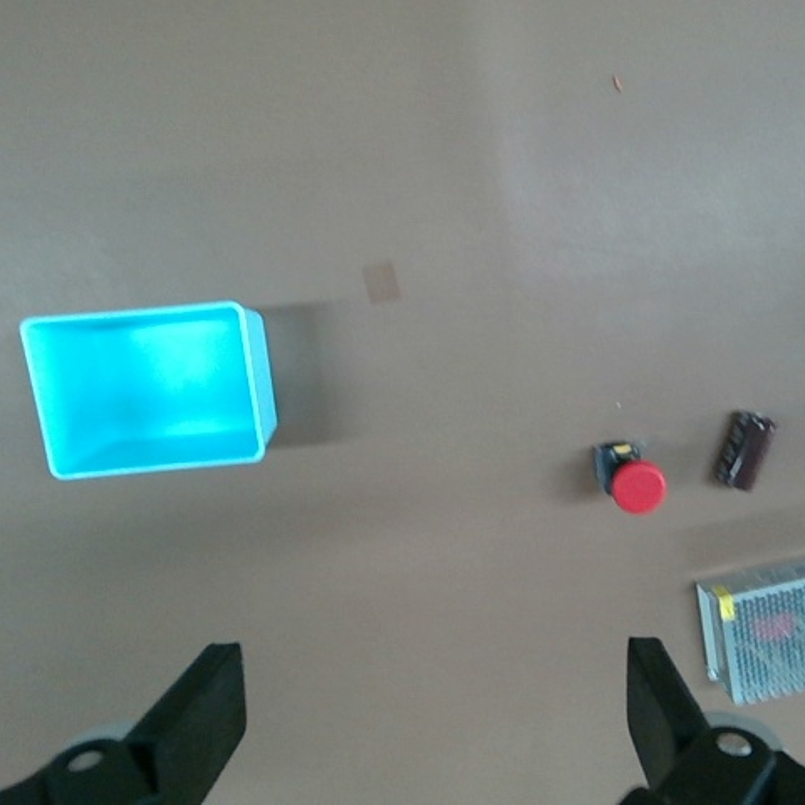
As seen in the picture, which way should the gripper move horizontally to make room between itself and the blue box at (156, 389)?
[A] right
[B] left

[A]

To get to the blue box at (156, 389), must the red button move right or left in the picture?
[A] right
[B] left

[B]

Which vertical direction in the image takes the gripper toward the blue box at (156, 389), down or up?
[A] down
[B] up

[B]

